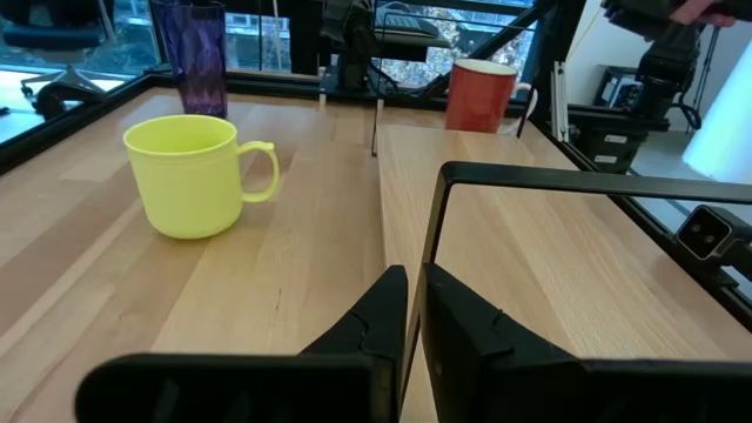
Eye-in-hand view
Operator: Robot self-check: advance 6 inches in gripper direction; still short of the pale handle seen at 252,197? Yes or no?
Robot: Yes
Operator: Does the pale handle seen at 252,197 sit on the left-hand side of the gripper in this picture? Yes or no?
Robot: Yes
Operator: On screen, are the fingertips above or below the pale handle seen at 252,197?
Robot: Below
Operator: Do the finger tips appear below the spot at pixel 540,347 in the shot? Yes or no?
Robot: No
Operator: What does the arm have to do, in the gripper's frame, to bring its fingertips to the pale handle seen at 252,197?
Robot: 5.6 inches to the left; 2.4 inches down; 10.8 inches forward
